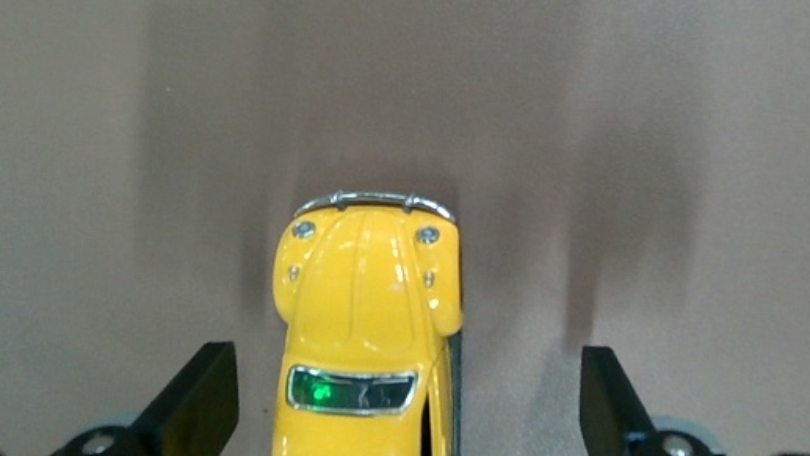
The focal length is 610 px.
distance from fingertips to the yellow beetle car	4 cm
